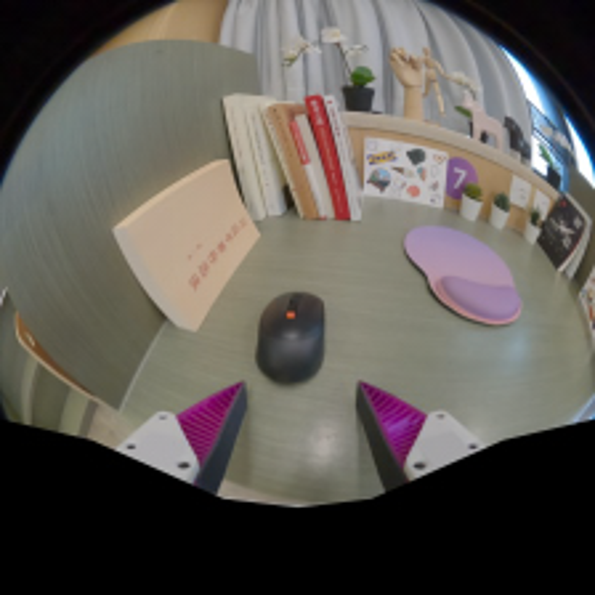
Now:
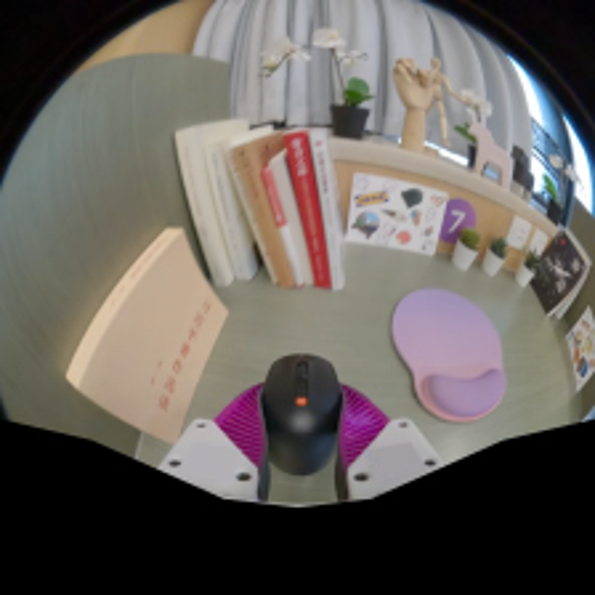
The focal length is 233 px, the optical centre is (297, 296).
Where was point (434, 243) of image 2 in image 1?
[441, 196]
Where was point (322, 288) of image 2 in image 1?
[342, 219]
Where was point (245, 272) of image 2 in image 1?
[276, 209]
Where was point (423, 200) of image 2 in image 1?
[427, 158]
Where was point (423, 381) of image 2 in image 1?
[438, 281]
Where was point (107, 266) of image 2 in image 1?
[170, 167]
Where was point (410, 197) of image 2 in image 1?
[415, 156]
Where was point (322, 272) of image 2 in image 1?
[341, 203]
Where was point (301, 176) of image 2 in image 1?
[319, 125]
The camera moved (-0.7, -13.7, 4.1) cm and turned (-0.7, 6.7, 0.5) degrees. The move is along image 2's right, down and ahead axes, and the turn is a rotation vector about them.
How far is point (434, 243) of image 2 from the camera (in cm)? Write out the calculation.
Match in image 1: (441, 196)
Lens distortion: too large to triangulate
Depth ≈ 45.1 cm
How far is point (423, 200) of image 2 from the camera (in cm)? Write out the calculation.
Match in image 1: (427, 158)
Lens distortion: too large to triangulate
Depth ≈ 40.2 cm
